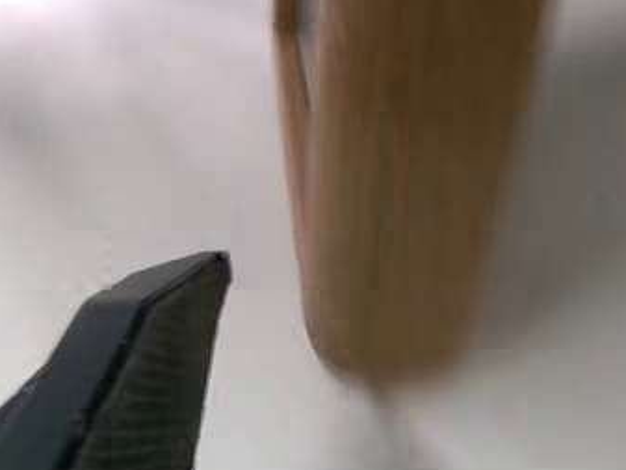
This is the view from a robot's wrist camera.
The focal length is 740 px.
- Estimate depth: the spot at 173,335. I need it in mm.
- About 82 mm.
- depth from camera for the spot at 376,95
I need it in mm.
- About 100 mm.
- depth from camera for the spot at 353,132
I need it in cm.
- About 10.5 cm.
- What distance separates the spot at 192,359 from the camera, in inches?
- About 3.5 in.
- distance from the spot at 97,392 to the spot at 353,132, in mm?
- About 53 mm.
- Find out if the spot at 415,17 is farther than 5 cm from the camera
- Yes.
